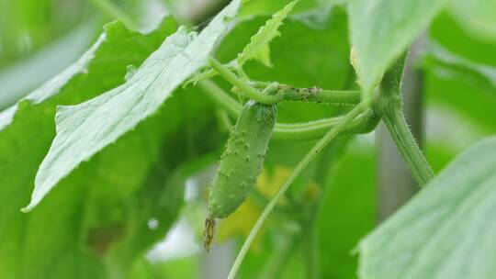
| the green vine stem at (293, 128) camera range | 28.5 in |
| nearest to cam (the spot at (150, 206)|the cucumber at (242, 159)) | the cucumber at (242, 159) |
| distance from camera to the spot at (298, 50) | 35.5 in |
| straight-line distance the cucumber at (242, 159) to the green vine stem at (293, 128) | 3.1 in |
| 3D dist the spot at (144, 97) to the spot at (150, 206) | 13.5 in |
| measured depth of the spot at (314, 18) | 34.7 in |
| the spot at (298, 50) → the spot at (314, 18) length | 1.1 in |
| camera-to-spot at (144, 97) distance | 23.6 in |
